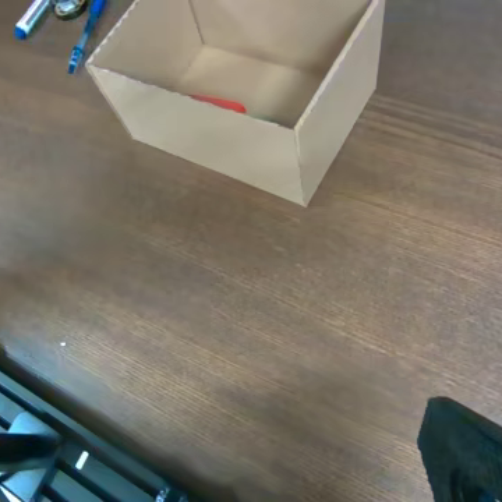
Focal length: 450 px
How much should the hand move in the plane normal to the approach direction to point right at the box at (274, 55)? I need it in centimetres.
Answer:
Right: 6.3 centimetres / up: 6.1 centimetres.
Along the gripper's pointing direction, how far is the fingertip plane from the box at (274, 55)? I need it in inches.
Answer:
Approximately 16.0 inches.
